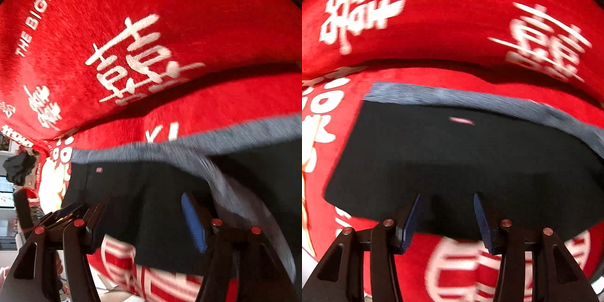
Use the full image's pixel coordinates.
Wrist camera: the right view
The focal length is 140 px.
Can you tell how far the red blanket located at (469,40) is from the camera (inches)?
7.2 in.
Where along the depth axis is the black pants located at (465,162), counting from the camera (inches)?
6.7 in.
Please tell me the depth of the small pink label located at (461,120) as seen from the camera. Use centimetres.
19.1 cm.
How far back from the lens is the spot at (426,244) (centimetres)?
14.6 cm.
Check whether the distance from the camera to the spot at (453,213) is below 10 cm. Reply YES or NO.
NO.
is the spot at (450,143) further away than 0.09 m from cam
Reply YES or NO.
YES.
